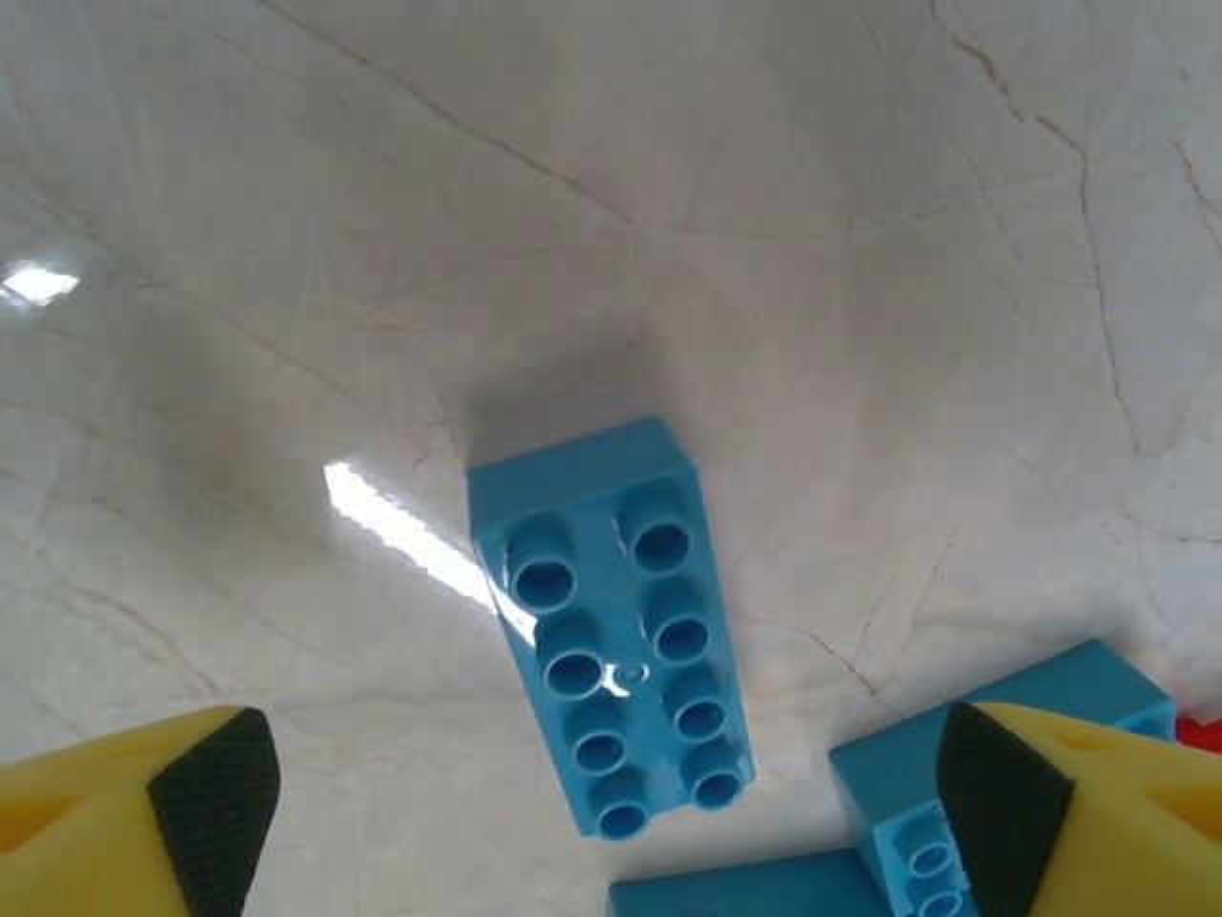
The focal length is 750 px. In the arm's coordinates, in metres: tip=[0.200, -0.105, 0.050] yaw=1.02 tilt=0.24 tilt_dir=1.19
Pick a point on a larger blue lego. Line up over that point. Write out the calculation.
Larger blue lego: at (821, 883)
Spot straight below the gripper: (580, 666)
Error right in the image ≈ 0.057 m
Error up in the image ≈ -0.083 m
Image right, in the arm's axes = (cos(yaw), sin(yaw)) = (cos(1.02), sin(1.02)) = (0.523, 0.852)
Image up, in the arm's axes = (-sin(yaw), cos(yaw)) = (-0.852, 0.523)
Move = error right × image right + error up × image up = 0.057 × (0.523, 0.852) + (-0.083) × (-0.852, 0.523) = (0.101, 0.005) m
Goal = tip + move = (0.200, -0.105) + (0.101, 0.005) = (0.301, -0.100) m
Length of the move = √(0.101² + 0.005²) = 0.101 m
Lined up already (within 0.02 m)? 0.101 ≥ 0.02, so no
